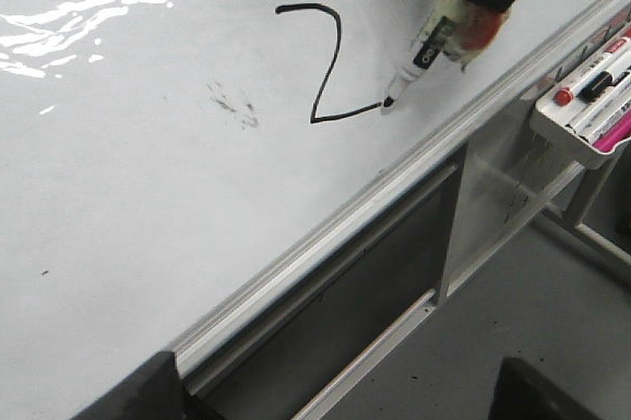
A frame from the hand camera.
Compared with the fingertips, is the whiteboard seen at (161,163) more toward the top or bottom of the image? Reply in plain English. The whiteboard seen at (161,163) is nearer the top of the image than the fingertips.
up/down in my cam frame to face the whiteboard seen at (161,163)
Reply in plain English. Nudge it up.
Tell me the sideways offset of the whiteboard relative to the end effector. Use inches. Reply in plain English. 3.2 inches to the left to line up with the whiteboard.
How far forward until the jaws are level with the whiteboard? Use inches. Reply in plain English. I'd say 6.1 inches.
